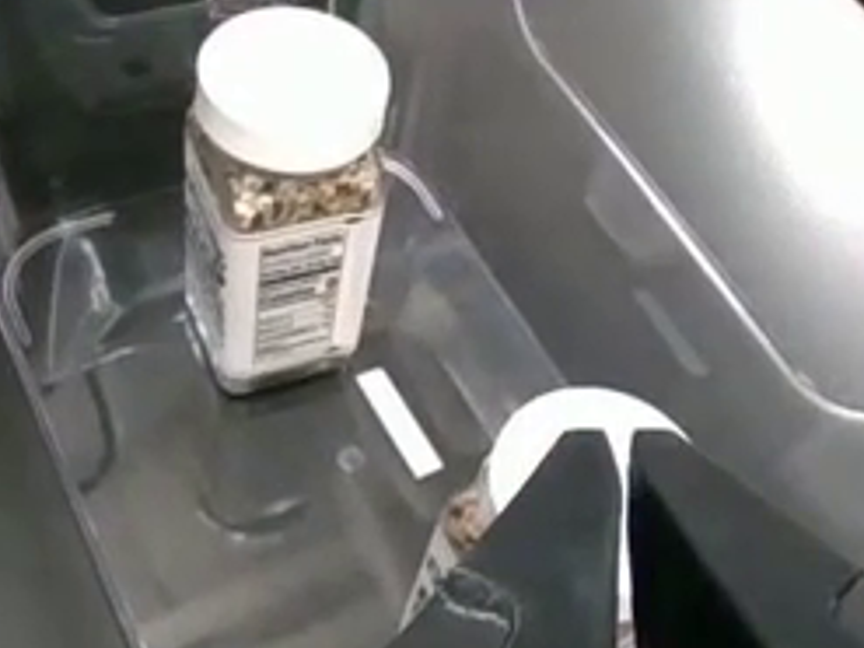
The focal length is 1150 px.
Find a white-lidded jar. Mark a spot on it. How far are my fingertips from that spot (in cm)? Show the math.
Where the fingertips would meet: at (649, 490), depth ≈ 10.9 cm
White-lidded jar: at (295, 71), depth ≈ 27.2 cm
Forward = object depth - fingertip depth = 27.2 - 10.9 = 16.3 cm
Right of the fingertips ≈ -6.8 cm
Down from the fingertips ≈ -7.2 cm
Straight-line distance = √(forward² + right² + down²) = √(16.3² + (-6.8)² + (-7.2)²) = 19.1 cm
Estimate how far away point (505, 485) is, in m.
0.22
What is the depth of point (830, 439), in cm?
27.6
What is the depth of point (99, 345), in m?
0.34
